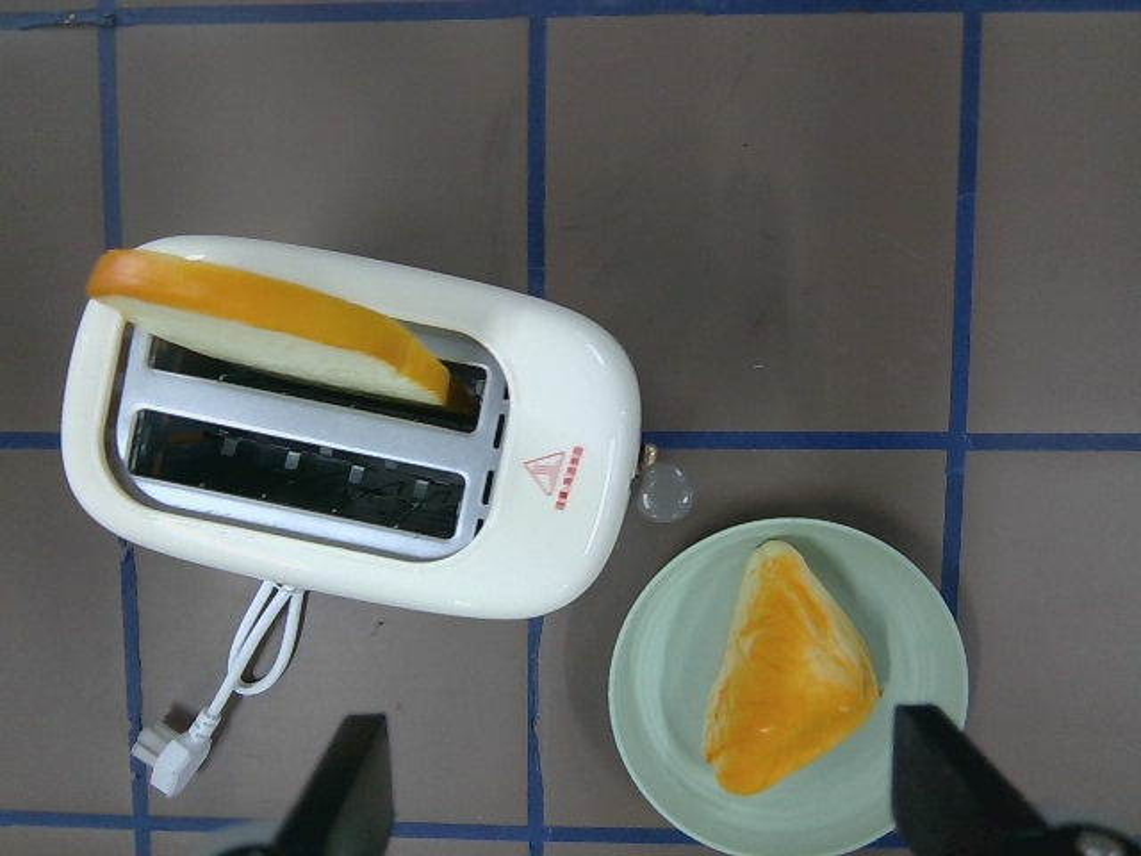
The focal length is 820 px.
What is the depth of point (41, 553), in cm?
49.5
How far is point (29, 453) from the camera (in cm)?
49.0
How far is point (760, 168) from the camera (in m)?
0.460
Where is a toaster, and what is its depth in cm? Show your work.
Position in the image: (482, 509)
Edges: (68, 370), (629, 482)
Span in the image = √((629 - 68)² + (482 - 370)²) = 572 px
Actual span ≈ 22.1 cm
Distance from the camera = focal length · actual span / span in the image = 820 · 22.1 / 572 = 31.7 cm
